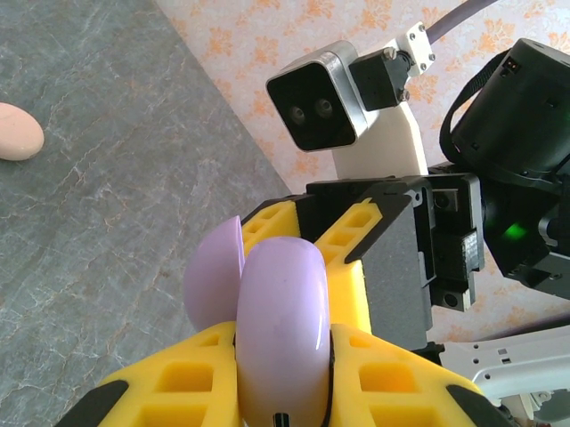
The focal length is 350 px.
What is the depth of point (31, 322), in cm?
24.4
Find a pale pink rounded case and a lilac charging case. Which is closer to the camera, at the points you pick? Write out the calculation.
Pale pink rounded case: at (18, 131), depth ≈ 28.1 cm
Lilac charging case: at (280, 311), depth ≈ 6.8 cm
Comparison: 6.8 < 28.1
Closer to the camera: lilac charging case
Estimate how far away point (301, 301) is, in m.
0.069
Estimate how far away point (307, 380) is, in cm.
6.6
